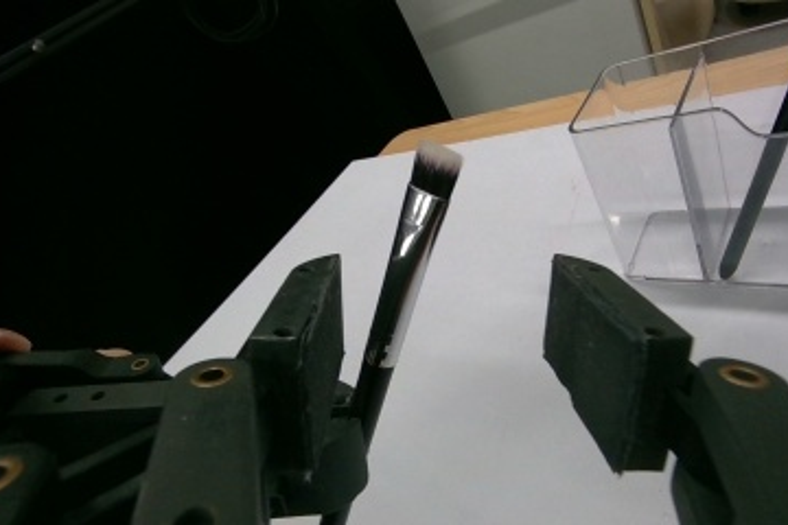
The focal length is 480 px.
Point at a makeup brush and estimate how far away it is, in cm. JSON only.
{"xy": [438, 160], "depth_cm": 8.8}
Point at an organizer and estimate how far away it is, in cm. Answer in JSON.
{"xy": [670, 125], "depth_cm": 18.8}
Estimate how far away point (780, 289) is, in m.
0.219
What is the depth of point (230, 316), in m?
0.495
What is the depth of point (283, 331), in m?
0.075
